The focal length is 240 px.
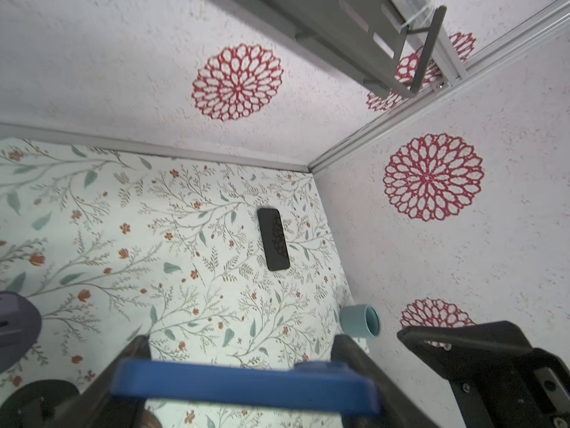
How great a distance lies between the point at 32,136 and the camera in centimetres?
32.1

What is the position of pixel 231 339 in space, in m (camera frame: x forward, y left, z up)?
(0.424, 0.100, -0.213)

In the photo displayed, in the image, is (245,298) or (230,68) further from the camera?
(245,298)

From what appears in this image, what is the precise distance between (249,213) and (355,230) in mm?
408

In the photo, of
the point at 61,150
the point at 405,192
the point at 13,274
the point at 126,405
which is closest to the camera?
the point at 126,405

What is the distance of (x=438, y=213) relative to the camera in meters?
0.668

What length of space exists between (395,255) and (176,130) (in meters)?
0.661

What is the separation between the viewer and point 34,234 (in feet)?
0.903

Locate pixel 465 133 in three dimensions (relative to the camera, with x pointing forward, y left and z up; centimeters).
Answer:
(62.2, -40.8, 17.3)

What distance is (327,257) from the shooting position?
0.699 metres

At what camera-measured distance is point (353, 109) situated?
0.633 metres

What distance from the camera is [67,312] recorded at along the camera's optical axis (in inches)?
10.86

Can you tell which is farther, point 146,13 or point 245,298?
point 245,298

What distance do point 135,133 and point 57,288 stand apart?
0.278 meters

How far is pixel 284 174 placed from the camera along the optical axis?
69.7cm

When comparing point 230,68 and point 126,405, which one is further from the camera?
point 230,68

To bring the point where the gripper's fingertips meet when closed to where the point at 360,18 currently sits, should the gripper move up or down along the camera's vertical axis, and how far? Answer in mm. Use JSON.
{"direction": "up", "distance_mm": 282}

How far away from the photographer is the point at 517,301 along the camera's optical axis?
588 millimetres

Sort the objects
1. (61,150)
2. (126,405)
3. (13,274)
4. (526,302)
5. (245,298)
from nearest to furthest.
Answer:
1. (126,405)
2. (13,274)
3. (61,150)
4. (245,298)
5. (526,302)

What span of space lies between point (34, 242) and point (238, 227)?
0.336m

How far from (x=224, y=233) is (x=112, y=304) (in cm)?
23.0

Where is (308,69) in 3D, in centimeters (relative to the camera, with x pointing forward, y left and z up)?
(45.4, -4.0, 25.2)

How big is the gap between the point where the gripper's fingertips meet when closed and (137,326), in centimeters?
32.9

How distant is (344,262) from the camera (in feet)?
2.743

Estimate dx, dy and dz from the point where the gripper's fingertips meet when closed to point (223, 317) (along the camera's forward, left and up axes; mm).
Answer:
(332, 100, -127)

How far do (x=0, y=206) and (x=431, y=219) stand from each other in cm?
85.3

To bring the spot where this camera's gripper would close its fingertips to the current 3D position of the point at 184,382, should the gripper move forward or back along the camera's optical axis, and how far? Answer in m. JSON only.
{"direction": "back", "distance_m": 0.042}
